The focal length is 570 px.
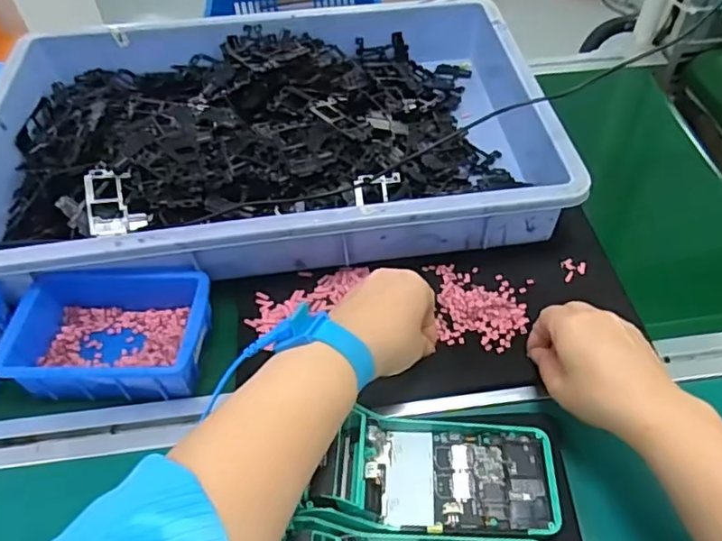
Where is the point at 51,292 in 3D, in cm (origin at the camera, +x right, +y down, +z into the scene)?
(-25.7, 1.8, 49.1)

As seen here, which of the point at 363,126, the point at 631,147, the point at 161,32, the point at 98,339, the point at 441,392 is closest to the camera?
the point at 441,392

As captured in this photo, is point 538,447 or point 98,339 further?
point 98,339

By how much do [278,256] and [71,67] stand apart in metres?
0.39

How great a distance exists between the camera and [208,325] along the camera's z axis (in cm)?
50.1

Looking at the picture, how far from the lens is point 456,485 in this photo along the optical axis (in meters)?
0.39

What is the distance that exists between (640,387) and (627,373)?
0.036ft

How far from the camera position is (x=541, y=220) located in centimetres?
50.7

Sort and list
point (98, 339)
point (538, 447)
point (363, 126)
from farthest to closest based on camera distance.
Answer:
point (363, 126), point (98, 339), point (538, 447)

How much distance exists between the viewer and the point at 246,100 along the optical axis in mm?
632

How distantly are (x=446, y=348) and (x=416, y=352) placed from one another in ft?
0.23

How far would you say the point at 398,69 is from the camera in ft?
2.14

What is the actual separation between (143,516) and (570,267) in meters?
0.41

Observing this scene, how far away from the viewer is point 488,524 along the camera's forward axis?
371 millimetres

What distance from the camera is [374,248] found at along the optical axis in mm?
508

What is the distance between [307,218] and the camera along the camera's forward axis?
1.536 ft

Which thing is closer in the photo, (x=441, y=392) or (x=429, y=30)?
(x=441, y=392)

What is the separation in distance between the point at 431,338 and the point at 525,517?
0.490 ft

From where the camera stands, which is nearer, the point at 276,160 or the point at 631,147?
the point at 276,160

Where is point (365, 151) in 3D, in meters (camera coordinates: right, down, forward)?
(0.004, -0.114, 0.545)

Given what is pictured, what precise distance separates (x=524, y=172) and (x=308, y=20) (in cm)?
30.9

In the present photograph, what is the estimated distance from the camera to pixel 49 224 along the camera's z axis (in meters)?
0.53

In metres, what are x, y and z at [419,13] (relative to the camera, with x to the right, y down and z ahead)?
(0.070, -0.309, 0.684)
